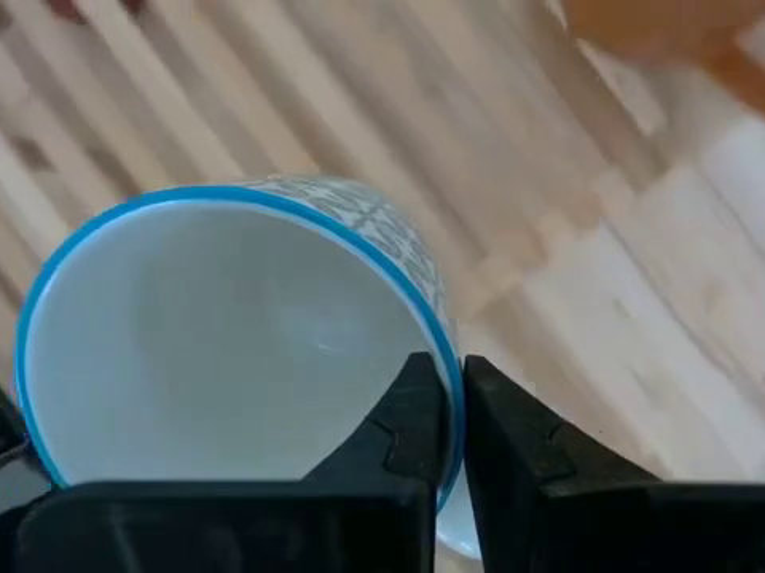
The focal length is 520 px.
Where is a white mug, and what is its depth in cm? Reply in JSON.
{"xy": [233, 307], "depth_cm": 13.6}
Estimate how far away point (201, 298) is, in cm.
13.0
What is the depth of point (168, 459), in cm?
12.1
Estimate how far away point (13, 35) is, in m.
0.234
